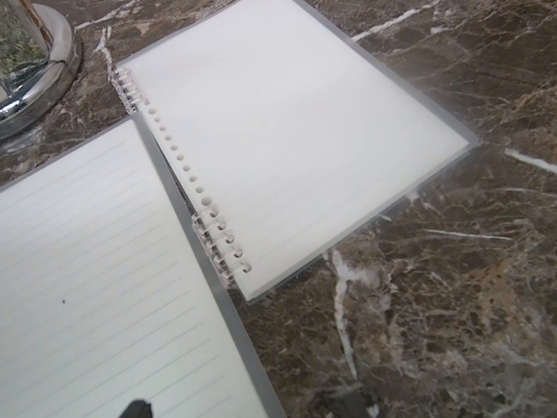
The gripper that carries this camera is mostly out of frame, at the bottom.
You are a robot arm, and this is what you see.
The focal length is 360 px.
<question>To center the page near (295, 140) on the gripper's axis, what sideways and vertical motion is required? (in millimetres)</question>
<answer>32 to the right, 25 up</answer>
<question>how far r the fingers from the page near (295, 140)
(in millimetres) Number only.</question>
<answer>164</answer>
